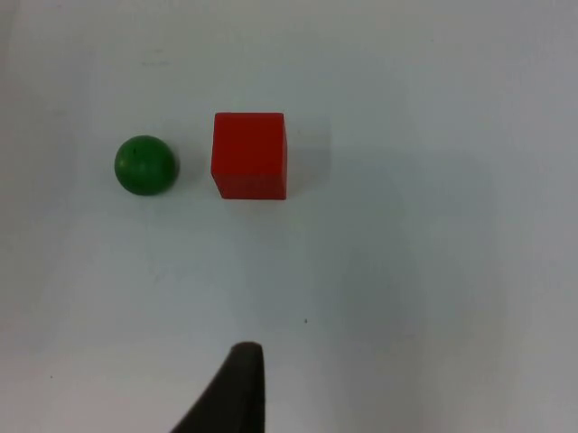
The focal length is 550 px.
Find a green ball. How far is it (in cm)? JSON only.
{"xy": [145, 162], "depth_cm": 38.8}
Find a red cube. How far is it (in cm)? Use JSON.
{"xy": [249, 142], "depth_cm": 37.0}
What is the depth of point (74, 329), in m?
0.388
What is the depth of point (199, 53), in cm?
46.3
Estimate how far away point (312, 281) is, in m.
0.391
